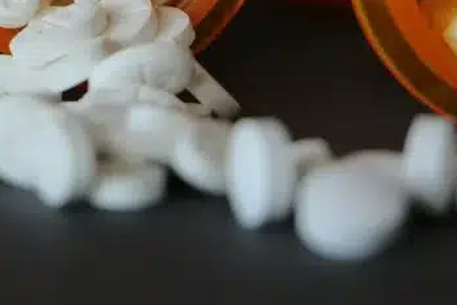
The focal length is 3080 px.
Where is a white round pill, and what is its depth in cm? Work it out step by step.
Location: (348, 211)
Opposite edges: (293, 211), (409, 209)
Apparent size = sqrt((409 - 293)^2 + (211 - 209)^2) = 116 px
Physical size ≈ 1.0 cm
Distance from the camera = focal length * physical size / apparent size = 3080 * 1.0 / 116 = 26.6 cm
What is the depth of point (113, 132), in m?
0.287
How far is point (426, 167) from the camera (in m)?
0.275
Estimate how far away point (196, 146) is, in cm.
27.9
